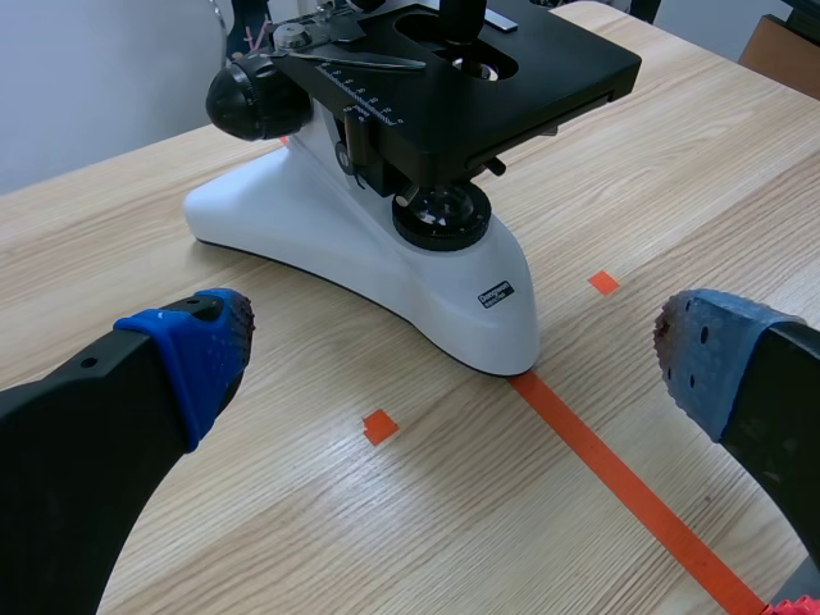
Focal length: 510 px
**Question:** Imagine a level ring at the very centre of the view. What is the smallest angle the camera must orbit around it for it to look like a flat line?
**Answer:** 51 degrees.

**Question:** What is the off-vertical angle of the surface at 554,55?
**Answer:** 88 degrees.

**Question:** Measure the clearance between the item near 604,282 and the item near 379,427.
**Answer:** 196 millimeters.

